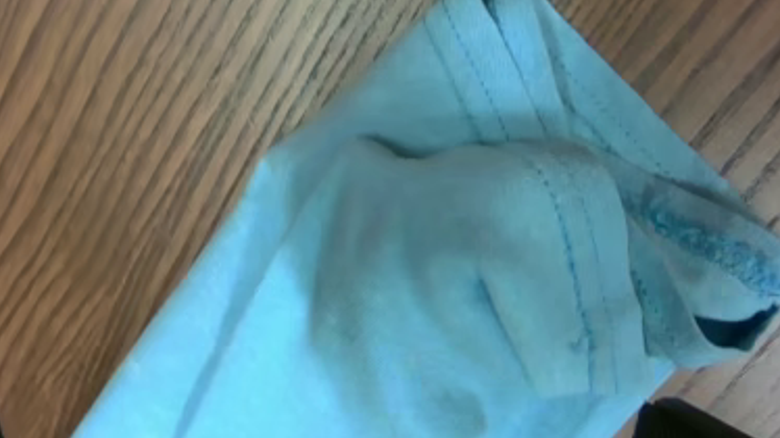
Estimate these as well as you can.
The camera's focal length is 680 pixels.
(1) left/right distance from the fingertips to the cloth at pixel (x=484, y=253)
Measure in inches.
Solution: 1.6 inches right
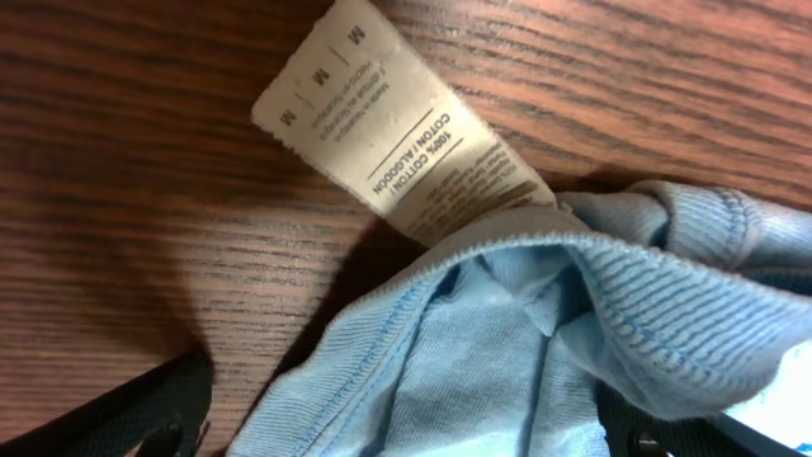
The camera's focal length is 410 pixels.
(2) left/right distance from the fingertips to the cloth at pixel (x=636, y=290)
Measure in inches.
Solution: 1.5 inches right
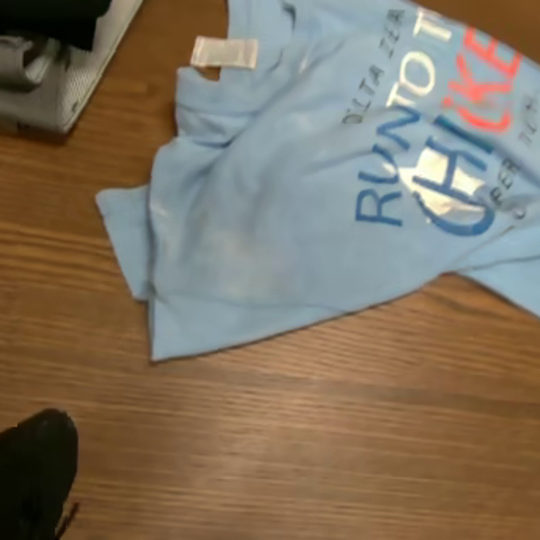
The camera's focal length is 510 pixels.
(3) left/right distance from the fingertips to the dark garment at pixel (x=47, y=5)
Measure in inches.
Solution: 6.0 inches left
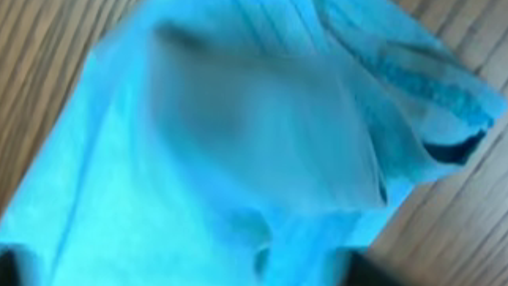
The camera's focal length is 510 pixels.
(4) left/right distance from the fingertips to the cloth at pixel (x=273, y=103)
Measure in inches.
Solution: 1.3 inches right
